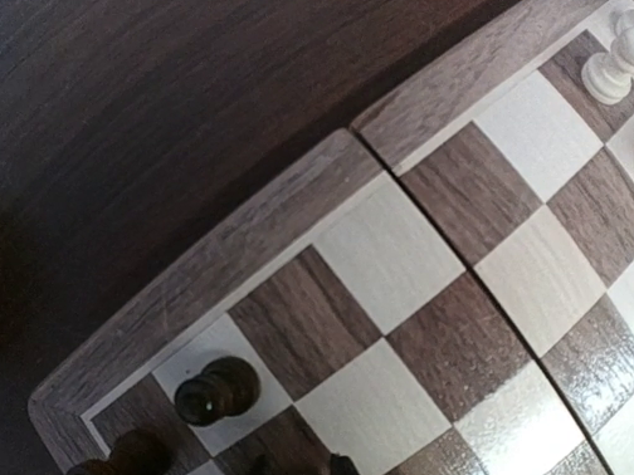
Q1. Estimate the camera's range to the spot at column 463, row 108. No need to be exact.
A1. 4 inches

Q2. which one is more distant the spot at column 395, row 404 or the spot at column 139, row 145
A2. the spot at column 139, row 145

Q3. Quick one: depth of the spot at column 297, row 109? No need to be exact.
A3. 6 inches

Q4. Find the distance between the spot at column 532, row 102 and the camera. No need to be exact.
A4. 4 inches

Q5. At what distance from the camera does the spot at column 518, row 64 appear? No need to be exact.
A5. 4 inches

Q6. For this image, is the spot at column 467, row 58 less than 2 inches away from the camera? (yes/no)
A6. no

